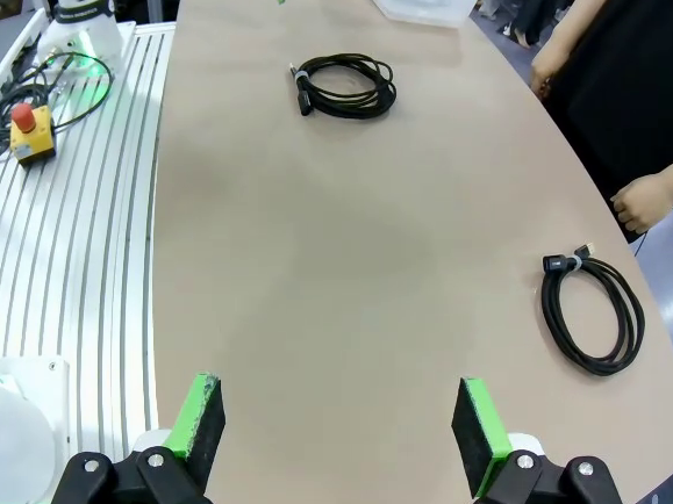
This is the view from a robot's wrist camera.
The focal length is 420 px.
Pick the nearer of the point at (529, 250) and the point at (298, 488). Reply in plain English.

The closer one is the point at (298, 488).

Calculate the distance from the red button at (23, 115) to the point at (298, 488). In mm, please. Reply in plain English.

The distance is about 661 millimeters.

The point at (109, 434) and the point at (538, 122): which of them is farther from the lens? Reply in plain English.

My answer is the point at (538, 122).

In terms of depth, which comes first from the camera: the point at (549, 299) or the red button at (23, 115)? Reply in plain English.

The point at (549, 299), by the look of it.

